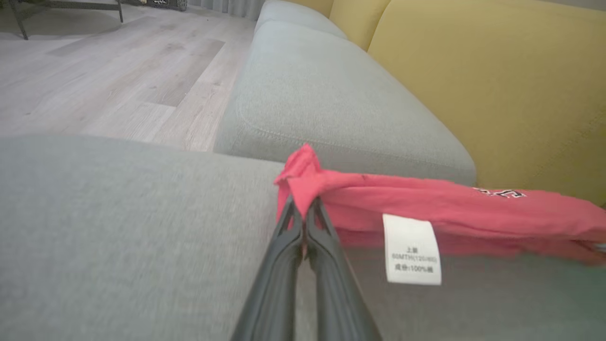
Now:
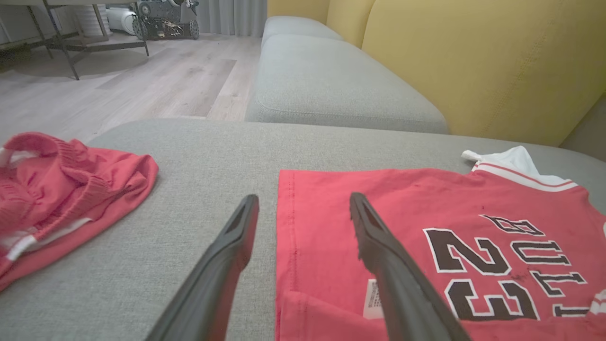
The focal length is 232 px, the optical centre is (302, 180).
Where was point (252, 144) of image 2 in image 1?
[205, 235]
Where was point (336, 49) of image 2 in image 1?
[343, 50]
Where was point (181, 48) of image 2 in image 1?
[163, 18]
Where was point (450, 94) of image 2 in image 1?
[481, 133]
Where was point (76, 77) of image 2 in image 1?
[25, 36]
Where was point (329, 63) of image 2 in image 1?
[337, 67]
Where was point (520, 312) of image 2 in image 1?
out of view
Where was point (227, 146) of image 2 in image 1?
[152, 240]
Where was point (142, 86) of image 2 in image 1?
[105, 58]
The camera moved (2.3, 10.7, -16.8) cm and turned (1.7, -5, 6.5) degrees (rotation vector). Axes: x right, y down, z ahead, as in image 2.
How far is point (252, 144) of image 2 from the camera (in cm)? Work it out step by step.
Match in image 1: (205, 235)
Lens distortion: small
With the camera's turn undone = (205, 235) rotated by (-1.7, 5, -6.5) degrees = (234, 250)
Shift in y = 250 - 144 = 106 px
Pixels from centre = 250 - 180 = 70 px
Depth = (focal length · move down - pixels from centre · move ahead) / shift = (232 · 10.7 - 70 · (-16.8)) / 106 = (2482.4 - (-1176)) / 106 = 3658.4 / 106 = 34.5 cm
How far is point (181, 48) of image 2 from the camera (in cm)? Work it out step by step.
Match in image 1: (163, 18)
Lens distortion: too large to triangulate
Estimated depth ≈ 226.6 cm
